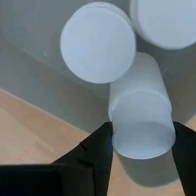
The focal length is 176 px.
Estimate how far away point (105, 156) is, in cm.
7.8
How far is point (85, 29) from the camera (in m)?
0.076
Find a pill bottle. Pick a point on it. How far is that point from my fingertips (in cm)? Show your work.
Where the fingertips would meet: pixel (140, 129), depth ≈ 10.9 cm
Pill bottle: pixel (140, 123), depth ≈ 8.6 cm
Forward = object depth - fingertip depth = 8.6 - 10.9 = -2.3 cm
Right of the fingertips ≈ -0.2 cm
Down from the fingertips ≈ -0.6 cm
Total distance = sqrt(forward^2 + right^2 + down^2) = sqrt((-2.3)^2 + (-0.2)^2 + (-0.6)^2) = 2.4 cm
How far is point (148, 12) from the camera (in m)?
0.072
